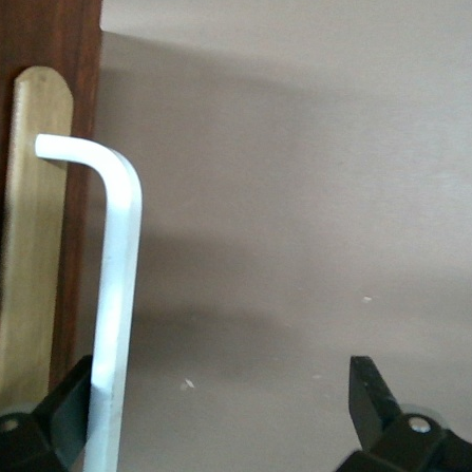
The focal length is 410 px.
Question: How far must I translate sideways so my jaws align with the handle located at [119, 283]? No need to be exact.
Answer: 3 cm left to line up with the handle located at [119, 283].

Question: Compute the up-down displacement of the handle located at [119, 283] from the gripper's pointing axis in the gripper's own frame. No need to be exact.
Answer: 5 cm up in the tool frame.

